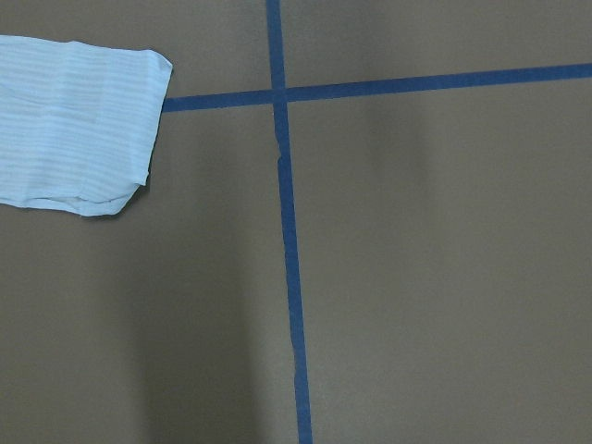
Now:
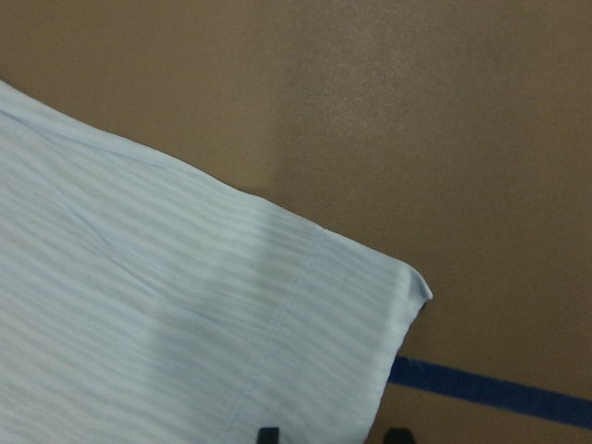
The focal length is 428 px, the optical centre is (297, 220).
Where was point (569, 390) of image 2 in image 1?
[253, 89]
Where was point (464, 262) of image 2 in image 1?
[187, 43]
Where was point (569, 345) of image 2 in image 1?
[248, 68]
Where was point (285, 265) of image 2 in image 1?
[101, 73]
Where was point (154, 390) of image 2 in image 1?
[60, 152]
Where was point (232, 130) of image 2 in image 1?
[53, 14]
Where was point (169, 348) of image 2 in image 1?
[60, 130]
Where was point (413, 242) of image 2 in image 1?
[160, 42]
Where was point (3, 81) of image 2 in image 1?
out of view
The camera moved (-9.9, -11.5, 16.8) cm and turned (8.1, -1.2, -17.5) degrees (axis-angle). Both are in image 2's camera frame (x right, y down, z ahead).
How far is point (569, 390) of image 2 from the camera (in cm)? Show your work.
Same point in image 1: (253, 89)
Lens distortion: small
With the camera's turn undone = (253, 89) rotated by (-8.1, 1.2, 17.5) degrees = (294, 147)
Shift in x = 294 - 569 = -275 px
Pixels from centre = 294 - 297 = -3 px
Depth = (focal length × move right - pixels from centre × move ahead) / shift = (428 × (-9.9) - (-3) × 16.8) / (-275) = (-4237.2 - (-50.4)) / (-275) = -4186.8 / (-275) = 15.2 cm
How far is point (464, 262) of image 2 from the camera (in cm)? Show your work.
Same point in image 1: (187, 43)
Lens distortion: small
With the camera's turn undone = (187, 43) rotated by (-8.1, 1.2, 17.5) degrees = (248, 88)
Shift in x = 248 - 464 = -216 px
Pixels from centre = 248 - 297 = -49 px
Depth = (focal length × move right - pixels from centre × move ahead) / shift = (428 × (-9.9) - (-49) × 16.8) / (-216) = (-4237.2 - (-823.2)) / (-216) = -3414 / (-216) = 15.8 cm
